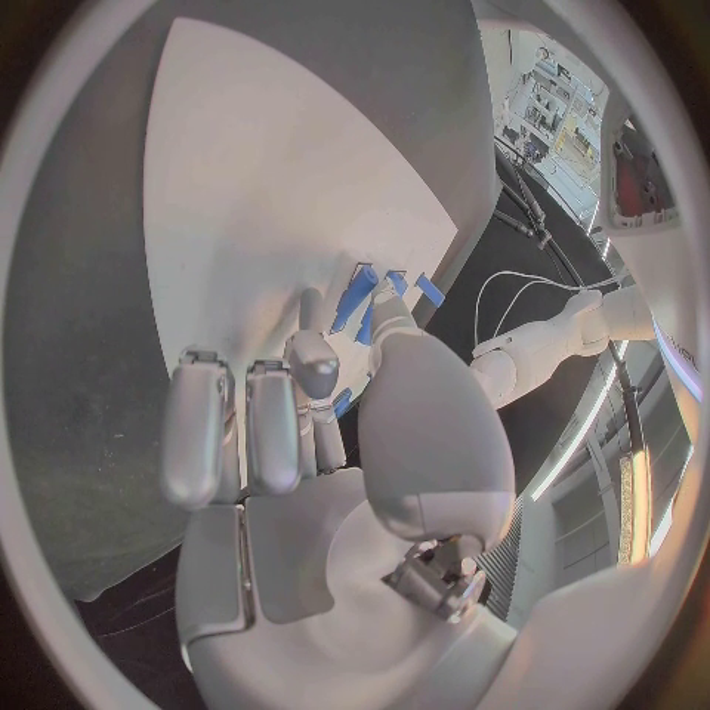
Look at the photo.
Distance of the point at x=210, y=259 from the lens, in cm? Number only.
6.7

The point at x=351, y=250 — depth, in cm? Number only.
13.4

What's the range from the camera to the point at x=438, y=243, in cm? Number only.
26.0

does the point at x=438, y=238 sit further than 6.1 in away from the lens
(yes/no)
Yes.

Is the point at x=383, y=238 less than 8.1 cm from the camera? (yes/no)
No.

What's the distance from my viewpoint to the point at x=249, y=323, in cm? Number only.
10.5

